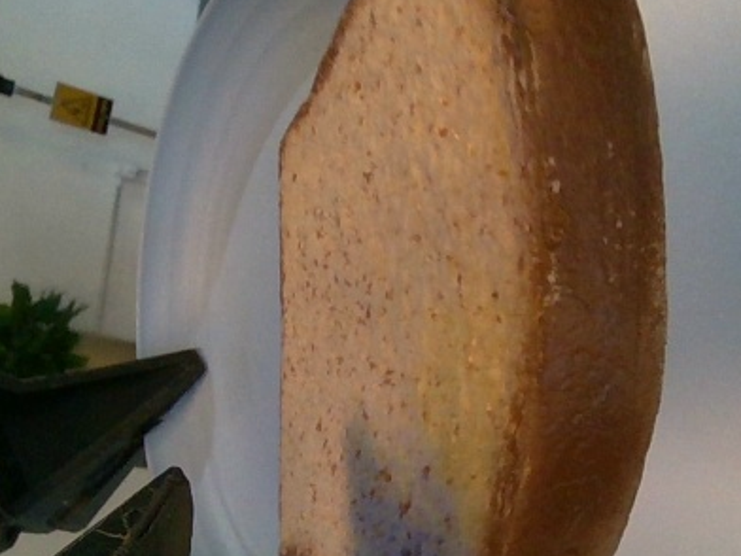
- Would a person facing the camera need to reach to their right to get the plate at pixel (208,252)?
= yes
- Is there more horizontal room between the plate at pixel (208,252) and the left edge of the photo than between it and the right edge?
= no
